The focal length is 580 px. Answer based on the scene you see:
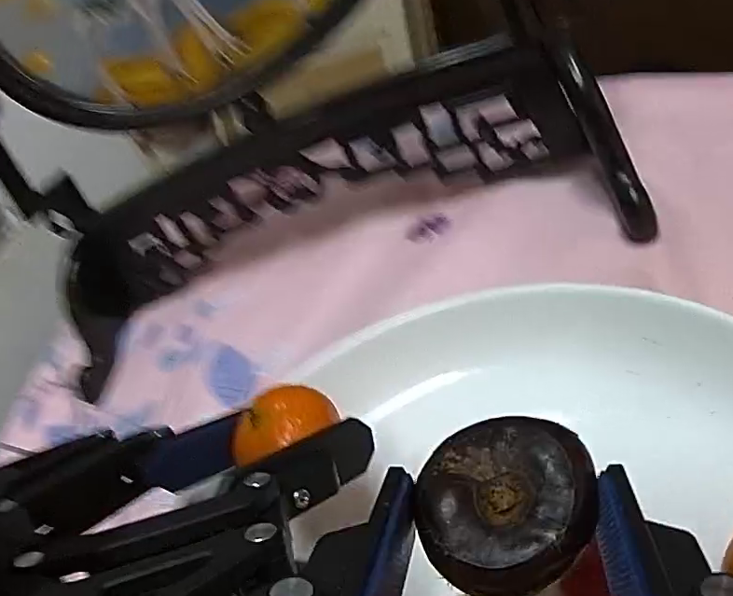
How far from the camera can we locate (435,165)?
1.108 feet

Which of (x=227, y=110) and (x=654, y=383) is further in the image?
(x=227, y=110)

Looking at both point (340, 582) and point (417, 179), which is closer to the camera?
point (340, 582)

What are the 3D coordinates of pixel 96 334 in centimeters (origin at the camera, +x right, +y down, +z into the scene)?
(-20.3, 2.3, 39.3)

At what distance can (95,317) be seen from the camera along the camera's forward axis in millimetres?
396

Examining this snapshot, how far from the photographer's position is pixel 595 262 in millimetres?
263

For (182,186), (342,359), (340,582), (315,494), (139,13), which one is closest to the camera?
(340,582)

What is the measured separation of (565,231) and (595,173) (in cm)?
5.4

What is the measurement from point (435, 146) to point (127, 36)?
20.0 cm

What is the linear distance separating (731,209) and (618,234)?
0.203 feet

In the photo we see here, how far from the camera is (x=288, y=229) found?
0.41 meters

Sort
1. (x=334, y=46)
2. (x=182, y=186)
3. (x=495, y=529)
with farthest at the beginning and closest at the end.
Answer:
(x=334, y=46), (x=182, y=186), (x=495, y=529)

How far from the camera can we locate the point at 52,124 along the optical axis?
111.6 centimetres

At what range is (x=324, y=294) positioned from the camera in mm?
337

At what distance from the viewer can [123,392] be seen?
370 millimetres

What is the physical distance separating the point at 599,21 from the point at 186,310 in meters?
0.83

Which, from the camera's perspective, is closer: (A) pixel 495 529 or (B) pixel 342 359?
(A) pixel 495 529

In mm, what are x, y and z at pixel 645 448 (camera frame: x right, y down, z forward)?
(93, 51, 173)

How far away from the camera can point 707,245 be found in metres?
0.24

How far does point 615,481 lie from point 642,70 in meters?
0.96

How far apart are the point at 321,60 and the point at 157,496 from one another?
1.04 m

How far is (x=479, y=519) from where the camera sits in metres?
0.11

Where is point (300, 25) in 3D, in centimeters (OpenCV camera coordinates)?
(-4.3, -14.7, 28.9)
